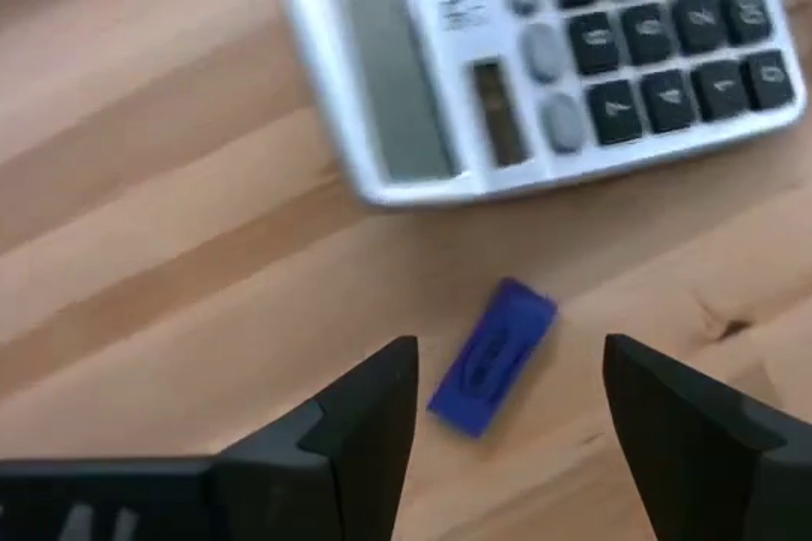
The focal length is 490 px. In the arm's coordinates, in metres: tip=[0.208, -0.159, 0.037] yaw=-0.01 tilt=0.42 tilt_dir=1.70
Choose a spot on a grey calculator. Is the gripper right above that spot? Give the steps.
Grey calculator: at (545, 83)
Where the gripper would land: (514, 336)
Gap right in the picture ≈ 0.008 m
Gap up in the picture ≈ 0.072 m
Picture right, in the arm's axes = (cos(yaw), sin(yaw)) = (cos(-0.01), sin(-0.01)) = (1.000, -0.010)
Picture up, in the arm's axes = (-sin(yaw), cos(yaw)) = (0.010, 1.000)
Move = gap right × picture right + gap up × picture up = 0.008 × (1.000, -0.010) + 0.072 × (0.010, 1.000) = (0.009, 0.072) m
Goal = tip + move = (0.208, -0.159) + (0.009, 0.072) = (0.217, -0.087) m
Distance to move = √(0.009² + 0.072²) = 0.073 m
Lined up (within 0.02 m)? 0.073 ≥ 0.02, so no
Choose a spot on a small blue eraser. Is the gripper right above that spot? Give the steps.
Small blue eraser: at (492, 356)
Where the gripper would land: (514, 336)
Gap right in the picture ≈ -0.007 m
Gap up in the picture ≈ -0.006 m
Picture right, in the arm's axes = (cos(yaw), sin(yaw)) = (cos(-0.01), sin(-0.01)) = (1.000, -0.010)
Picture up, in the arm's axes = (-sin(yaw), cos(yaw)) = (0.010, 1.000)
Move = gap right × picture right + gap up × picture up = -0.007 × (1.000, -0.010) + (-0.006) × (0.010, 1.000) = (-0.007, -0.006) m
Goal = tip + move = (0.208, -0.159) + (-0.007, -0.006) = (0.201, -0.165) m
Distance to move = √((-0.007)² + (-0.006)²) = 0.009 m
Lined up (within 0.02 m)? 0.009 < 0.02, so yes
